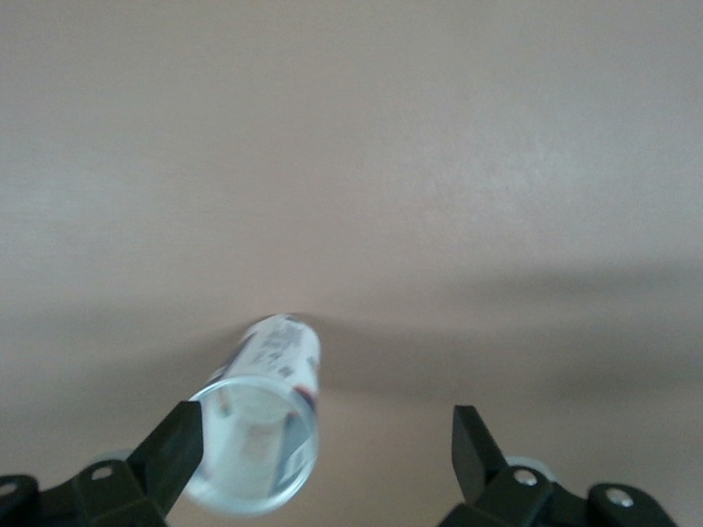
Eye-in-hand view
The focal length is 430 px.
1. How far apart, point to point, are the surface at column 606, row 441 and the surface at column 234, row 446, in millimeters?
440 mm
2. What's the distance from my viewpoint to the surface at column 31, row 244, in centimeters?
40.1 cm
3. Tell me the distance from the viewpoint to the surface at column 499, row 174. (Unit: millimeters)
445 mm
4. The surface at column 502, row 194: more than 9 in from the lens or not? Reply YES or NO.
YES
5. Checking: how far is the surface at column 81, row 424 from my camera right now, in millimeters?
417 mm
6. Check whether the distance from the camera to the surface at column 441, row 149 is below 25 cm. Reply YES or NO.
NO
